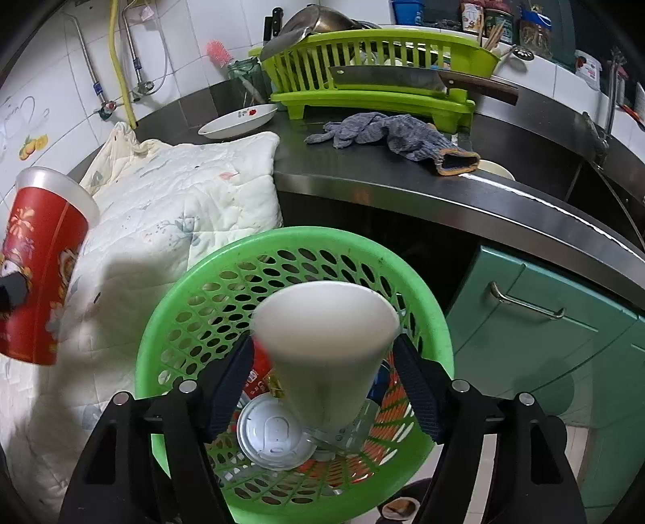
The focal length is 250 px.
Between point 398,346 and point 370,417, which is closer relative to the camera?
point 398,346

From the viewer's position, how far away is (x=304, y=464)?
0.224m

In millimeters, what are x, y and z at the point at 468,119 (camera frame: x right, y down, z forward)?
(256, -269, 314)

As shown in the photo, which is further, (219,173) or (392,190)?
(219,173)

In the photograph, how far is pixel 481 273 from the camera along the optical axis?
254 millimetres

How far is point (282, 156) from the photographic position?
31.6 centimetres

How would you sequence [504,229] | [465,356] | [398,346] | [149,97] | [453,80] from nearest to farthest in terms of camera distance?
[398,346], [504,229], [453,80], [465,356], [149,97]

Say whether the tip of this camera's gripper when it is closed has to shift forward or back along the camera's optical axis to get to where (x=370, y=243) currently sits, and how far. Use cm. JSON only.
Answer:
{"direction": "forward", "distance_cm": 9.9}

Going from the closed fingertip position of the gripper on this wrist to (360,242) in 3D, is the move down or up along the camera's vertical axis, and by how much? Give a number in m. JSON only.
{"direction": "up", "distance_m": 0.067}

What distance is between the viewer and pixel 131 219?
0.266 m

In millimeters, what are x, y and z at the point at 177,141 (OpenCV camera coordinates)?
(-413, -381, 550)

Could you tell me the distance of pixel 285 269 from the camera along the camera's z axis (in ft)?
0.935

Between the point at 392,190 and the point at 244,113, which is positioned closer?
the point at 392,190

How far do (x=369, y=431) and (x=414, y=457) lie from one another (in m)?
0.104

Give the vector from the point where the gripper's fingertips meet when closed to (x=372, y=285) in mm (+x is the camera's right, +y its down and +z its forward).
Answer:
(50, -25, 117)

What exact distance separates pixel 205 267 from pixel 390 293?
192 millimetres

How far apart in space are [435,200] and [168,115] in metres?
0.819

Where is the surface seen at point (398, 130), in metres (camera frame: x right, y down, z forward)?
(0.093, -0.173, 0.253)

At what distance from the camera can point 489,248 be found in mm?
230

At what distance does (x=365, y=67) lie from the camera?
0.925ft

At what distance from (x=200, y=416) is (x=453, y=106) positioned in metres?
0.441

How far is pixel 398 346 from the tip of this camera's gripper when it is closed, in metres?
0.041

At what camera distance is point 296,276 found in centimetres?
29.3

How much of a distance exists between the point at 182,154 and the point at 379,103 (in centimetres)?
38.2

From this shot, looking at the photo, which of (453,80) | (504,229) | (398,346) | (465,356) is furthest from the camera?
(465,356)

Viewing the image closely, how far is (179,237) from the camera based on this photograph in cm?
25.4

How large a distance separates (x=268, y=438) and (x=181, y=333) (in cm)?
14.9
